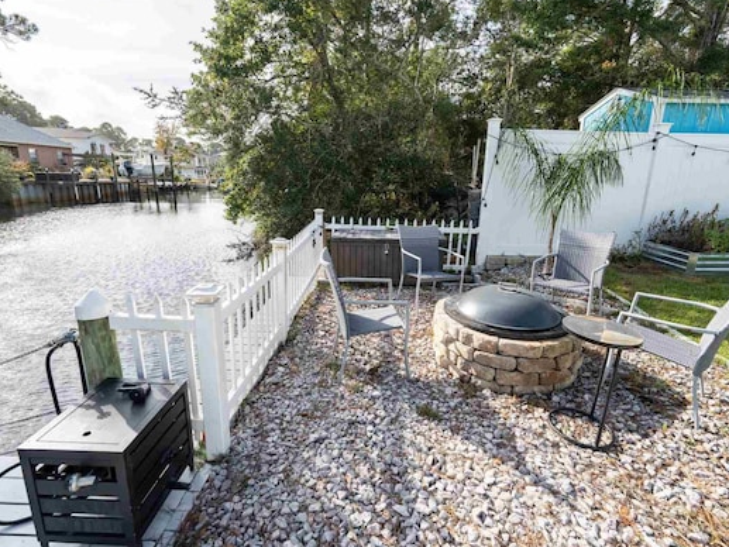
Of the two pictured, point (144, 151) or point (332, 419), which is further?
point (144, 151)

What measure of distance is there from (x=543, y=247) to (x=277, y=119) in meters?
5.99

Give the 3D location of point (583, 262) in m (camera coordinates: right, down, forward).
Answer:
(2.47, -0.13, 4.50)

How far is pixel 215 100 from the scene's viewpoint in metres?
8.41

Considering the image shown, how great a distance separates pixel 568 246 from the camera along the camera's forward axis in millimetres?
4587

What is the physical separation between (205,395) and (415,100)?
7992 mm

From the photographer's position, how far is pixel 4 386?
13.6ft

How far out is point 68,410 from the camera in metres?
1.73

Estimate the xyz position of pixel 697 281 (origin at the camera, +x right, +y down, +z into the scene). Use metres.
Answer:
(4.67, 0.10, 5.63)

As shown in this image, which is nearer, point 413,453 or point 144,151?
point 413,453

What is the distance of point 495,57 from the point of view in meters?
10.8

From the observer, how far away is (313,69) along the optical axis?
880 centimetres

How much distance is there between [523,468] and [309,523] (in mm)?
1210

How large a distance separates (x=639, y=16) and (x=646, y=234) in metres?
6.79

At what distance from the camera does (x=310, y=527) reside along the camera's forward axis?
1.86 metres

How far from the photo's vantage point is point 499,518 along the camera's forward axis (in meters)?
1.93

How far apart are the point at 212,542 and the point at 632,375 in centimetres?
325

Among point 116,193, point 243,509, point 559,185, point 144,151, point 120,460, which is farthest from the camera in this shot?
point 144,151

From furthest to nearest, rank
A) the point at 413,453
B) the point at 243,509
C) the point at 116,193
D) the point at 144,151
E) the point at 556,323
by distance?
the point at 144,151, the point at 116,193, the point at 556,323, the point at 413,453, the point at 243,509

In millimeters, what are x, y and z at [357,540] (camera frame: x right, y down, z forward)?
(-32, 1191, 1800)

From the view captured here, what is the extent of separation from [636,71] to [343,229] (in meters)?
10.4

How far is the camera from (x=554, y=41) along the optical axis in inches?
418

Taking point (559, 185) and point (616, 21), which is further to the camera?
point (616, 21)
